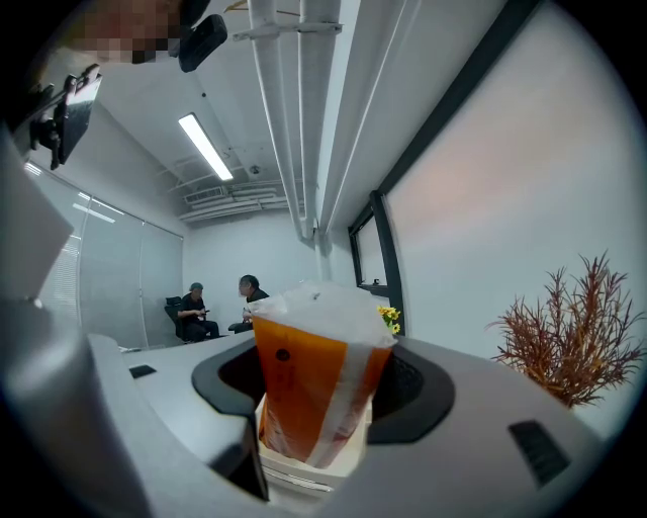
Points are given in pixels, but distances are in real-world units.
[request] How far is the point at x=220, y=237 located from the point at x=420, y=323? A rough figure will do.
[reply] It comes to 382 cm.
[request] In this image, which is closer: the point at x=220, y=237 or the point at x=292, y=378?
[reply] The point at x=292, y=378, I think.
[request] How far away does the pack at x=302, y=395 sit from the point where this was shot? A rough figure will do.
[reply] Depth: 7 cm.
